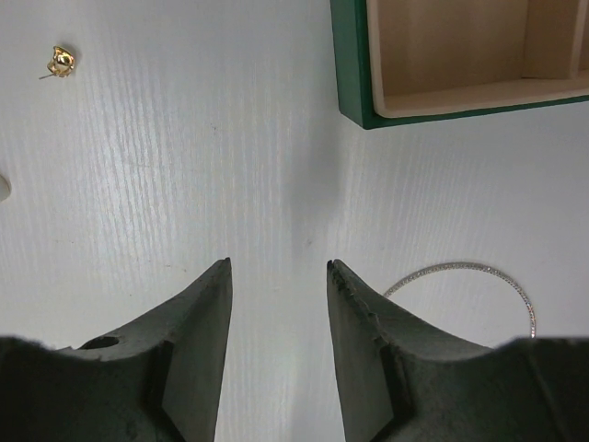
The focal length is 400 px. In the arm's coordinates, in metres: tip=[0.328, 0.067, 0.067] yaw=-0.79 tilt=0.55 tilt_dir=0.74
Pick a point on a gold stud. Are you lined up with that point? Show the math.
Gold stud: at (62, 62)
Where the gripper would land: (276, 216)
Gap right in the picture ≈ -0.095 m
Gap up in the picture ≈ 0.075 m
Picture right, in the arm's axes = (cos(yaw), sin(yaw)) = (cos(-0.79), sin(-0.79)) = (0.704, -0.710)
Picture up, in the arm's axes = (-sin(yaw), cos(yaw)) = (0.710, 0.704)
Move = gap right · picture right + gap up · picture up = -0.095 · (0.704, -0.710) + 0.075 · (0.710, 0.704) = (-0.014, 0.120) m
New position = tip + move = (0.328, 0.067) + (-0.014, 0.120) = (0.314, 0.187) m
Length of the move = √((-0.014)² + 0.120²) = 0.121 m
Lined up (within 0.02 m)? 0.121 ≥ 0.02, so no
